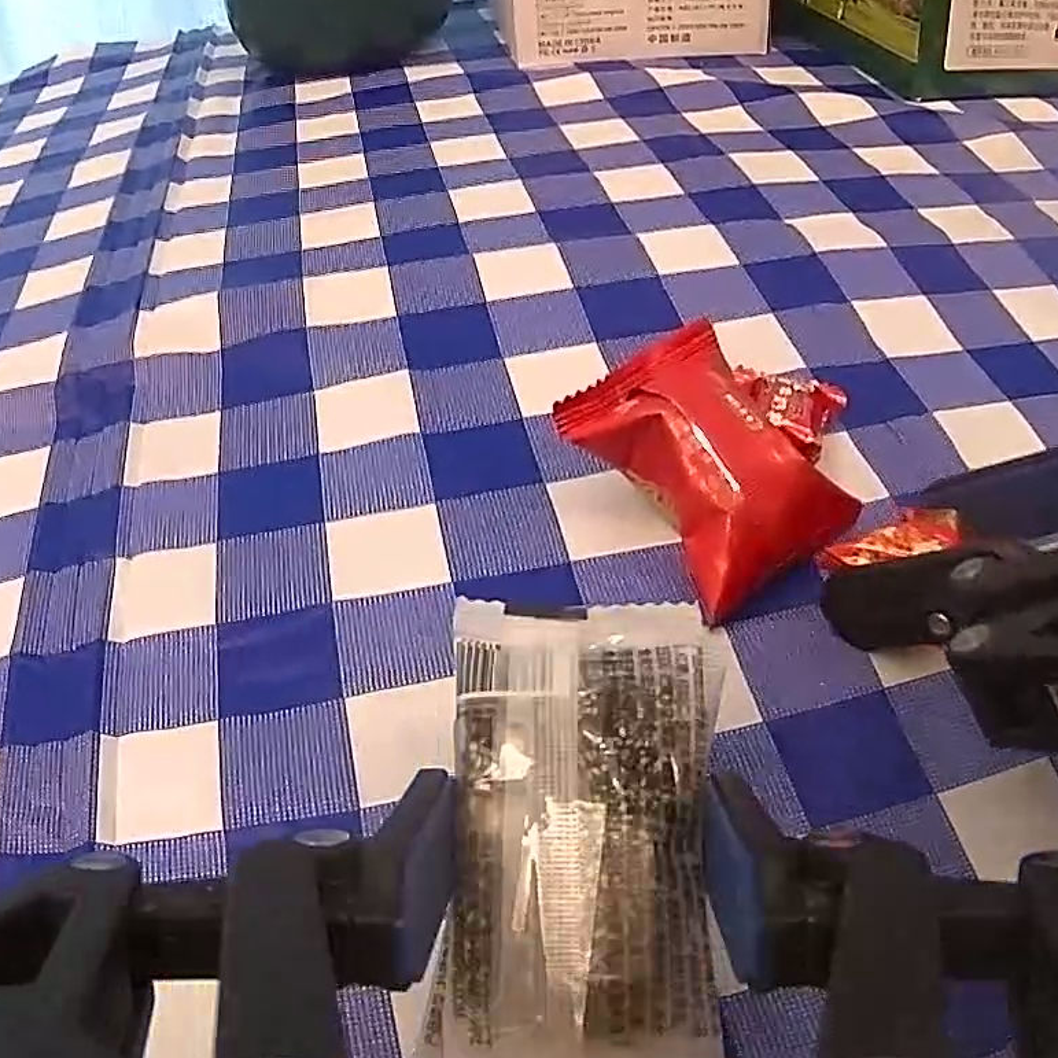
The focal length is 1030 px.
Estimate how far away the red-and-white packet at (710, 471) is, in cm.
23.9
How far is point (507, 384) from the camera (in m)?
0.285
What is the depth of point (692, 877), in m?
0.142
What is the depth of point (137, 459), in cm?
26.7
